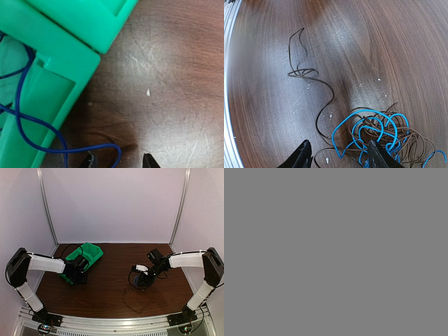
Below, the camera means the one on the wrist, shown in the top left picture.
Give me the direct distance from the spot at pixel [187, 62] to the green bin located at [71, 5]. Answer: 3.4 in.
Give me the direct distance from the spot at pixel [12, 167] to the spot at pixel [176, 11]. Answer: 5.5 in.
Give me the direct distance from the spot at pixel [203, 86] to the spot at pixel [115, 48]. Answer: 2.7 in.
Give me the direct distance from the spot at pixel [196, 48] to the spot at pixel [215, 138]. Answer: 3.0 in.
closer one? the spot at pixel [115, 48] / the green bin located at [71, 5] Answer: The green bin located at [71, 5].
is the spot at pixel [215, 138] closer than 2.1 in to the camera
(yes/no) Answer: No.
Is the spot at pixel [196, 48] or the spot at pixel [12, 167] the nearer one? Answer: The spot at pixel [12, 167].
